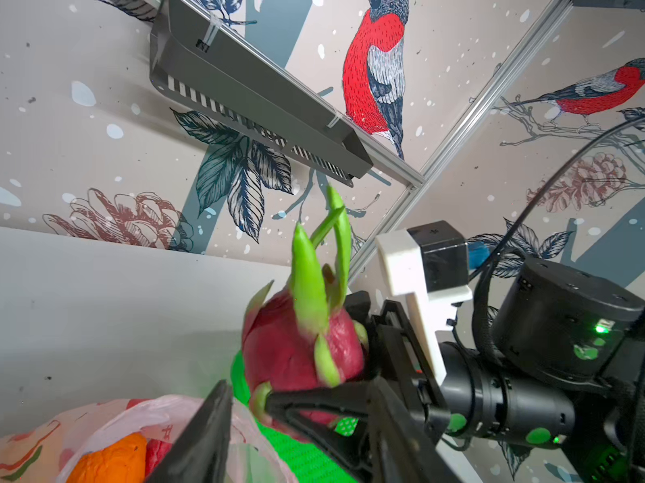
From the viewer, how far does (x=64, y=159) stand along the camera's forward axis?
40.8 centimetres

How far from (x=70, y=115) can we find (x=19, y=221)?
0.667 feet

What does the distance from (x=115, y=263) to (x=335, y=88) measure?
560 mm

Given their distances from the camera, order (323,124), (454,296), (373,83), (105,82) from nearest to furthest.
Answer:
(454,296) → (105,82) → (323,124) → (373,83)

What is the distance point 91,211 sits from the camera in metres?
0.473

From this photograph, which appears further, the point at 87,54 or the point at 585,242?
the point at 585,242

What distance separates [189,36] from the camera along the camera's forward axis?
364 millimetres

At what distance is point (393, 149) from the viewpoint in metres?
0.798

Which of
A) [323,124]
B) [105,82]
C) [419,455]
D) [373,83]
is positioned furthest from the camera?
[373,83]

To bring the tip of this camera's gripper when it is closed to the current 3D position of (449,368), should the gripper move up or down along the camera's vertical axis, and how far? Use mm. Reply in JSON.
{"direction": "down", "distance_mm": 33}

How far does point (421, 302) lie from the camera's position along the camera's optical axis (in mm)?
161

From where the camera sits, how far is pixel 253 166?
0.608 meters

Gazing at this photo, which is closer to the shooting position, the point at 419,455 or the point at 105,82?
the point at 419,455

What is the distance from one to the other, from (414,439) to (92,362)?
45.1 cm

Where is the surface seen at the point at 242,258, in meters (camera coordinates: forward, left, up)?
(0.750, 0.229, -0.043)

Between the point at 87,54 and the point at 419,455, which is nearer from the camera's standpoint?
the point at 419,455

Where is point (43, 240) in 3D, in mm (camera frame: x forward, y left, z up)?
(423, 478, 2)

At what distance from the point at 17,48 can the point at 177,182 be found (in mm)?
270

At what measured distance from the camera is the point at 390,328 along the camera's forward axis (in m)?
0.202

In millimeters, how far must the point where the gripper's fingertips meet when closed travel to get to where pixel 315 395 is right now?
72

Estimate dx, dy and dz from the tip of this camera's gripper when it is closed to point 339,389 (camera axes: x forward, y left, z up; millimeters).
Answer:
(65, -18, -31)

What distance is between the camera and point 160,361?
40.5 centimetres

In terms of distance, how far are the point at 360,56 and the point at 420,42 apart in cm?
15.9

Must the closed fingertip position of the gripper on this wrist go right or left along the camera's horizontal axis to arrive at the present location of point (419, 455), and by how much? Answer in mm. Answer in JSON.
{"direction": "right", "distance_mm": 31}

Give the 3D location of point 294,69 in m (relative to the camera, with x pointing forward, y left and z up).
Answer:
(0.526, 0.057, 0.319)

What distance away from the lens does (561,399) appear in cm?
20.0

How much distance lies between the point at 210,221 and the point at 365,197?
476 millimetres
